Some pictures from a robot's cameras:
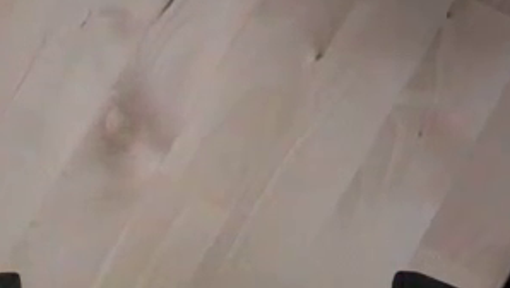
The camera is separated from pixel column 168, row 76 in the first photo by 31.7 cm.
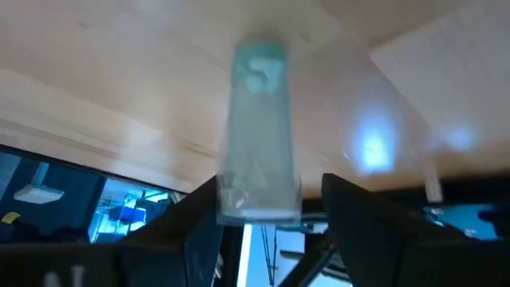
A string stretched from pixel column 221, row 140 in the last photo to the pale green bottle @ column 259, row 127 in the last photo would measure 10.3 cm.
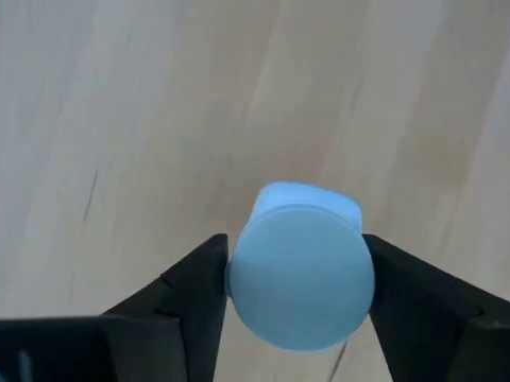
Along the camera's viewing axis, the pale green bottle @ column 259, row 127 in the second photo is 9.5 cm out.
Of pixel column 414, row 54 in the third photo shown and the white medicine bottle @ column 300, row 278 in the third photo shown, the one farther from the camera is pixel column 414, row 54 in the third photo shown.
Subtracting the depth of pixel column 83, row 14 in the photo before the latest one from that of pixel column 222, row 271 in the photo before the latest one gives 30.5 cm.
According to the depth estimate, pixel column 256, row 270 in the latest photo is 9.3 cm from the camera.
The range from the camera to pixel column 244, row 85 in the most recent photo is 19.3 cm.
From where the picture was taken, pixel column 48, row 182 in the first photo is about 29.8 cm away.
